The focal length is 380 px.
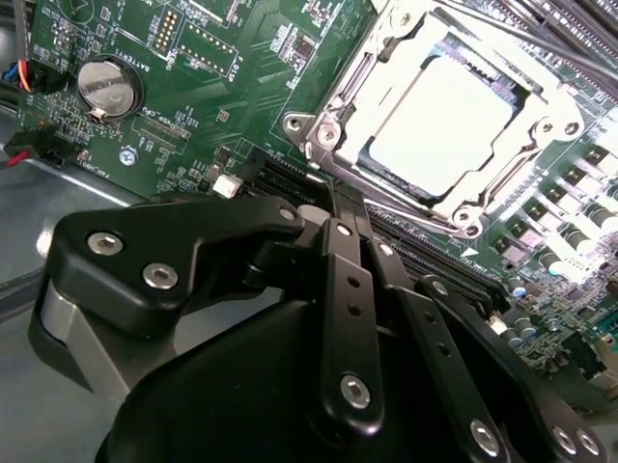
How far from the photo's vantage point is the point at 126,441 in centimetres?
5.2

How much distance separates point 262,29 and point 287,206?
6.4 centimetres

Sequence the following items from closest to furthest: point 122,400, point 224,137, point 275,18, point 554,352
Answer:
point 122,400, point 275,18, point 224,137, point 554,352

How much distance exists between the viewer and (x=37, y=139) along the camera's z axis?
0.445 feet

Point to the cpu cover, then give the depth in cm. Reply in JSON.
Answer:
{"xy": [352, 87], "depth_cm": 13.6}

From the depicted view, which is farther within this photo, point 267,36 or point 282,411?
point 267,36

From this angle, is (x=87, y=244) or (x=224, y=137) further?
(x=224, y=137)

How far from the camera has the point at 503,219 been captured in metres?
0.17

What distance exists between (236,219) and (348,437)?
2.34 inches

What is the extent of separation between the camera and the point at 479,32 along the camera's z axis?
0.13 m

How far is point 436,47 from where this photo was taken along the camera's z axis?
130 millimetres

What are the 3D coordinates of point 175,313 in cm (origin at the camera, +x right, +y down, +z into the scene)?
(-2.5, 1.6, 7.2)

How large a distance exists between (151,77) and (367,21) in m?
0.08

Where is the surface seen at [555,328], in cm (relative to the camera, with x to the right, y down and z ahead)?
(13.4, 5.4, 20.5)

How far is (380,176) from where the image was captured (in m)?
0.16

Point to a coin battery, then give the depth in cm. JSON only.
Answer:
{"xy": [104, 86], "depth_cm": 13.6}

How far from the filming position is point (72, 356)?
7.3 centimetres

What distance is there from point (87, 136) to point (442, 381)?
15.5cm

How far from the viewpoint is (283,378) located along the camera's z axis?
0.237 feet
